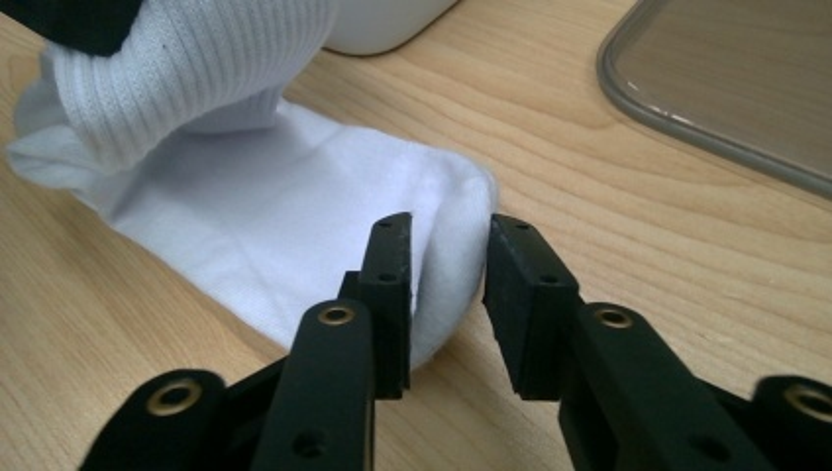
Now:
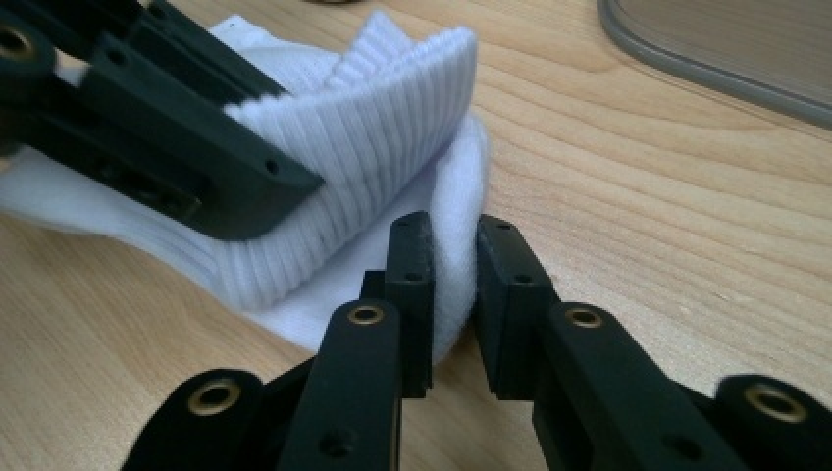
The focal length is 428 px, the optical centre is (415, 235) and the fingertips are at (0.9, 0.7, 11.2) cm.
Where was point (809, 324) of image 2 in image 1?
[782, 364]
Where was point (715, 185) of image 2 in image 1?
[700, 235]
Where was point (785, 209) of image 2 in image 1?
[761, 258]
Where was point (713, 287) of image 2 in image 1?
[697, 328]
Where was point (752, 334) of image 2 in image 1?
[732, 371]
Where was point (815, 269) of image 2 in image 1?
[787, 314]
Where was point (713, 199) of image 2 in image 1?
[698, 248]
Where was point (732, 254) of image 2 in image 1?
[715, 298]
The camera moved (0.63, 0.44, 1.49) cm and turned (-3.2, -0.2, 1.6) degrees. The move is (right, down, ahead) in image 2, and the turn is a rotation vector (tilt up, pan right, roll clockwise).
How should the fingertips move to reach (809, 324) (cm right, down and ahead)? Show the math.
Match in image 1: (782, 364)
Lens distortion: small
With the camera's turn undone = (782, 364) rotated by (3.2, 0.2, -1.6) degrees = (782, 329)
Parallax in x = 782 - 809 = -27 px
Pixels from centre = 782 - 415 = 367 px
Depth = (focal length * move right - pixels from centre * move ahead) / parallax = (428 * 0.63 - 367 * 1.49) / (-27) = (269.64 - 546.83) / (-27) = -277.19 / (-27) = 10.3 cm
Right of the camera = (x - centre x) * depth / focal length = (809 - 415) * 10.3 / 428 = 9.5 cm
Down from the camera = (y - centre y) * depth / focal length = (324 - 235) * 10.3 / 428 = 2.1 cm
From the fingertips = (right, down, depth) - fingertips = (9.5, 2.1, 10.3) - (0.9, 0.7, 11.2) = (8.6, 1.4, -0.9) cm
Between the fingers? no
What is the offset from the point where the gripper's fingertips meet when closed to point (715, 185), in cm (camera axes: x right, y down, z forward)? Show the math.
Match in image 1: (700, 235)
Lens distortion: small
With the camera's turn undone = (700, 235) rotated by (3.2, 0.2, -1.6) degrees = (702, 203)
Parallax in y = 203 - 185 = 18 px
Pixels from centre = 203 - 235 = -32 px
Depth = (focal length * move down - pixels from centre * move ahead) / parallax = (428 * 0.44 - (-32) * 1.49) / 18 = (188.32 - (-47.68)) / 18 = 236 / 18 = 13.1 cm
Right of the camera = (x - centre x) * depth / focal length = (715 - 415) * 13.1 / 428 = 9.2 cm
Down from the camera = (y - centre y) * depth / focal length = (185 - 235) * 13.1 / 428 = -1.5 cm
From the fingertips = (right, down, depth) - fingertips = (9.2, -1.5, 13.1) - (0.9, 0.7, 11.2) = (8.3, -2.2, 1.9) cm
Between the fingers? no
